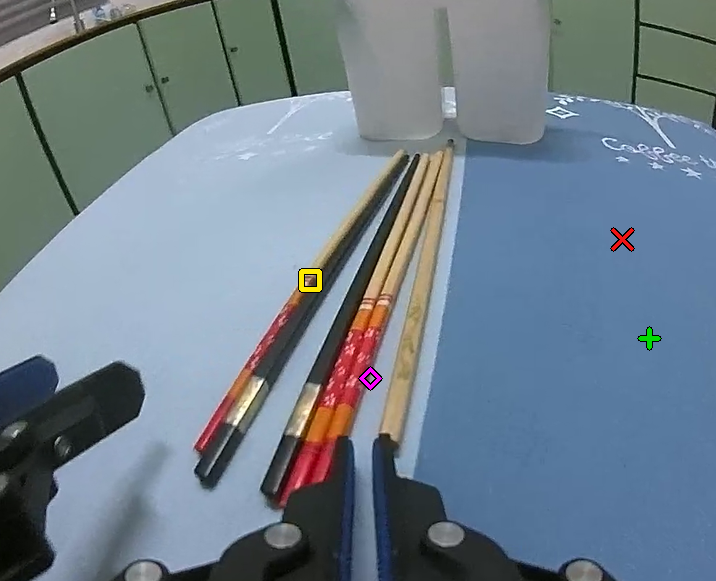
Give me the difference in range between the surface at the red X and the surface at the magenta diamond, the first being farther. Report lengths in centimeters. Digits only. 4.2
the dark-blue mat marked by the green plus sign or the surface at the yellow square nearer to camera dark-blue mat marked by the green plus sign
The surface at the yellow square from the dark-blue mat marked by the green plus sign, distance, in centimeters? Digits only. 14.0
